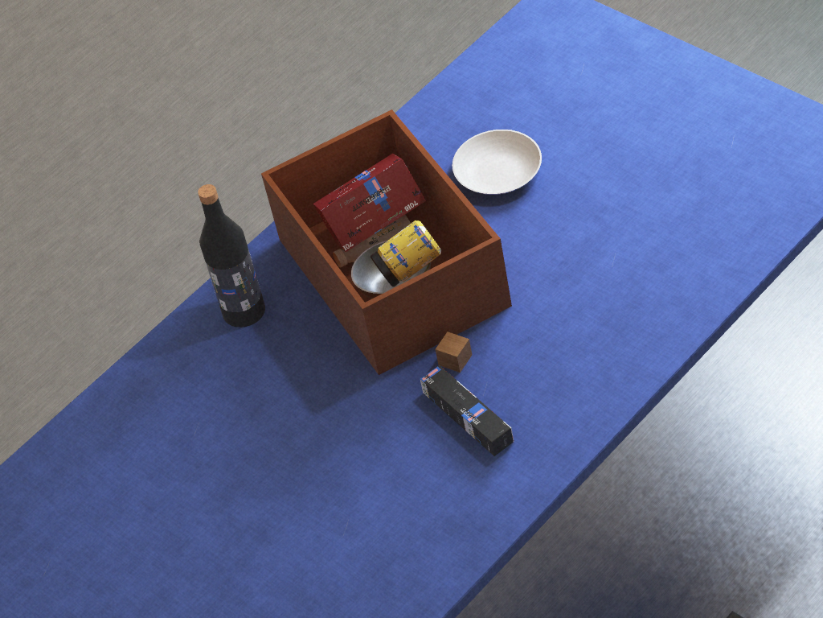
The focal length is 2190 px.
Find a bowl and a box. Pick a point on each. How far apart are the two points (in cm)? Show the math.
Bowl: pixel (497, 162), depth ≈ 394.3 cm
Box: pixel (370, 202), depth ≈ 374.8 cm
Difference across the image ≈ 24.0 cm
Depth difference = 394.3 - 374.8 = 19.5 cm
Total distance = √(difference across the image² + depth difference²) = √(24.0² + 19.5²) = 30.9 cm
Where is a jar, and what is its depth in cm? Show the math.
Location: (406, 253)
Edge pixels: (381, 271), (430, 235)
Size in pixels = √((430 - 381)² + (271 - 235)²) = 61 px
Real size ≈ 10.1 cm
Distance from the camera = focal length · real size / size in pixels = 2190 · 10.1 / 61 = 362.6 cm
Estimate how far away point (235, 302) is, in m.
3.729
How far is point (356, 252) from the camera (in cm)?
379.9
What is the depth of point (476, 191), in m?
3.868
